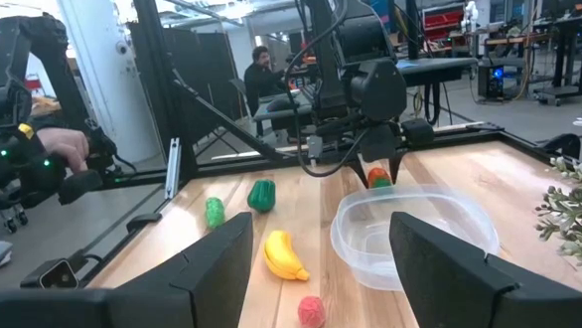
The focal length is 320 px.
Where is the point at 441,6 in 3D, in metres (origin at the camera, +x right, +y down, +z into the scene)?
(2.037, -2.129, 4.366)

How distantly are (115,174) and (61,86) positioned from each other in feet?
0.805

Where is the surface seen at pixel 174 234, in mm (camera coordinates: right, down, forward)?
(-194, 117, 535)

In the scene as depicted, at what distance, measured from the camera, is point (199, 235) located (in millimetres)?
521

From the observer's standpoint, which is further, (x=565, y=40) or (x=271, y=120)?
(x=565, y=40)

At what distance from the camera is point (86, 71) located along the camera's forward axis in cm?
358.8

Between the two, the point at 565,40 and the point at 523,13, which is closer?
the point at 565,40

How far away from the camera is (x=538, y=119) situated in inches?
130.99

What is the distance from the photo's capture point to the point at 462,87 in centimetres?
521.2

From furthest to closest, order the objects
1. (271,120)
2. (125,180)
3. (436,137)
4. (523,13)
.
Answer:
(523,13), (271,120), (125,180), (436,137)

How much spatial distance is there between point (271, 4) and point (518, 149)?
422.2 centimetres

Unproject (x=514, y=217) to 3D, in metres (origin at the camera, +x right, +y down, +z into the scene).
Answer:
(0.300, 0.071, 0.427)

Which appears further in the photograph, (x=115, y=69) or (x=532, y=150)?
(x=115, y=69)

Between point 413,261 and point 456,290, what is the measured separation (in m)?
0.019

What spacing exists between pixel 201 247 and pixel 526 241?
43.2 centimetres

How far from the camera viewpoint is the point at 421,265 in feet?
0.277

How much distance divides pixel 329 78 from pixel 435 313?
2.086ft

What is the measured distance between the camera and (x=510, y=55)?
4332mm

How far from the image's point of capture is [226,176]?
78.0cm

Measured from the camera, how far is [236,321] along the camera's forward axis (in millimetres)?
87

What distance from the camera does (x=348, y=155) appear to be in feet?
1.639

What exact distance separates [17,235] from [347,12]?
10.262 feet

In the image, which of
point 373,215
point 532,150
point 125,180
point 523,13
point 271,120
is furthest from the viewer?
point 523,13
